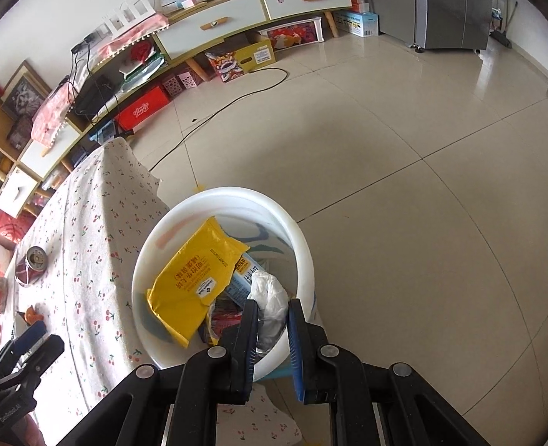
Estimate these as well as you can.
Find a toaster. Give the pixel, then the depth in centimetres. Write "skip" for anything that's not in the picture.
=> skip
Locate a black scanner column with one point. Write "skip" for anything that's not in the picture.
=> skip
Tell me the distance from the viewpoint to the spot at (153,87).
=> Around 91.7 cm
